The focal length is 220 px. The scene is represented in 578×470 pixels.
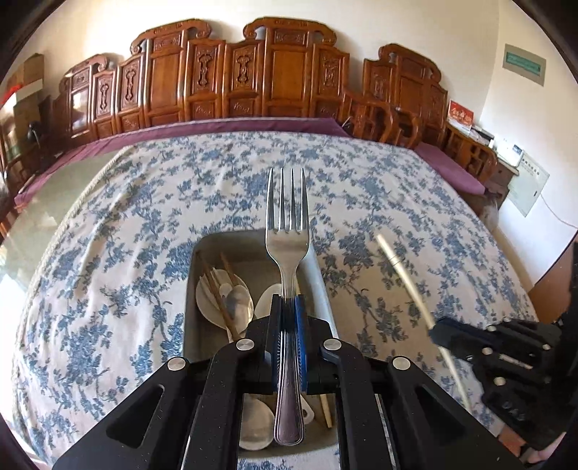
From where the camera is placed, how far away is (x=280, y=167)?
0.44 meters

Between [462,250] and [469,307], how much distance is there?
13.5 centimetres

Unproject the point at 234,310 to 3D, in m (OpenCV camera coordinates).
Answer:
(-0.052, 0.061, 0.202)

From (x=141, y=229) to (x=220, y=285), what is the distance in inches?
7.43

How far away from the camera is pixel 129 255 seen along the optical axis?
0.25m

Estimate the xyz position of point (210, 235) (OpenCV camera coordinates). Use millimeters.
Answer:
(-81, -11, 220)

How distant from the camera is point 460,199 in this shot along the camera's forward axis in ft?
1.57

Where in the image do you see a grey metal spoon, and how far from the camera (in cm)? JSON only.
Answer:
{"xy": [238, 300], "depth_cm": 20.8}

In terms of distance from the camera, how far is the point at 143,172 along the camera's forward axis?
0.40 meters

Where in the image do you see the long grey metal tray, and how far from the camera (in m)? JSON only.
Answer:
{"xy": [318, 275], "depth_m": 0.204}

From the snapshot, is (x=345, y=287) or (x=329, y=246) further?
(x=329, y=246)

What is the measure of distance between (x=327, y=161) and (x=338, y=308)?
0.37 metres

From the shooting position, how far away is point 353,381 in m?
0.06

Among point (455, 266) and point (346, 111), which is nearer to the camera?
point (455, 266)

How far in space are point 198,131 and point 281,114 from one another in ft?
1.56

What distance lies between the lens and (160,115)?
967 mm

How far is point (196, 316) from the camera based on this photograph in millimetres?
185

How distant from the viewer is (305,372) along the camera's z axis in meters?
0.07

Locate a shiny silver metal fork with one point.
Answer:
(287, 231)

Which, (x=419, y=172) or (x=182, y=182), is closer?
(x=182, y=182)
